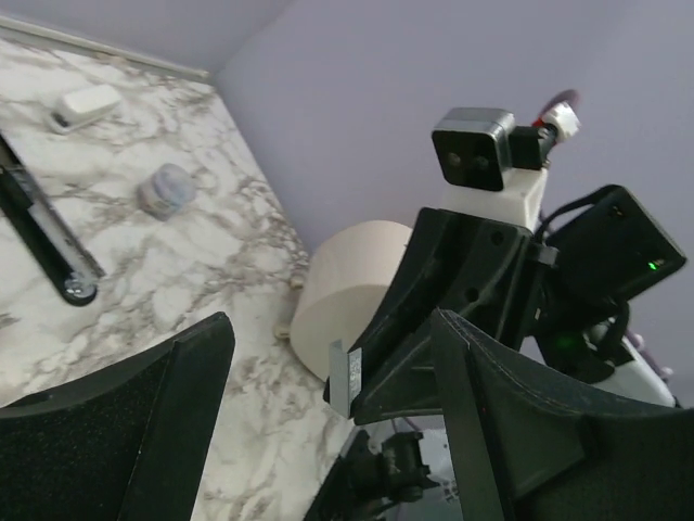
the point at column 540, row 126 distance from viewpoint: 0.22 meters.
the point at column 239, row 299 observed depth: 0.65 meters.
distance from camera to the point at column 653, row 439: 0.05 meters.
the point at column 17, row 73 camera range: 0.49 meters.
